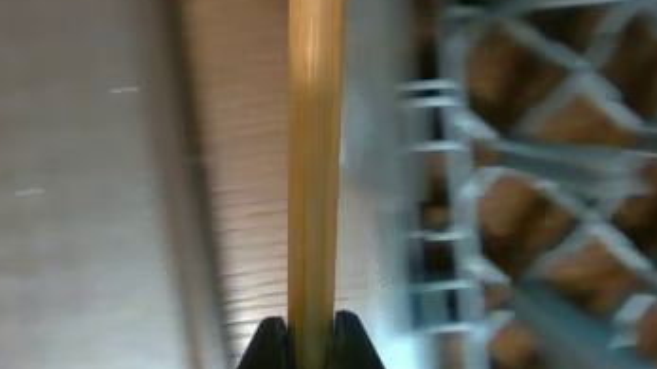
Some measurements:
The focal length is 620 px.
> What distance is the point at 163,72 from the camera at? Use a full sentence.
The estimated depth of the point at 163,72 from the camera is 22.3 centimeters.
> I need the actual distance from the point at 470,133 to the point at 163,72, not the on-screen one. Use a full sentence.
The vector from the point at 470,133 to the point at 163,72 has a length of 11.3 centimeters.
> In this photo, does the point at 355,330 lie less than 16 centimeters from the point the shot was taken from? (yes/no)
Yes
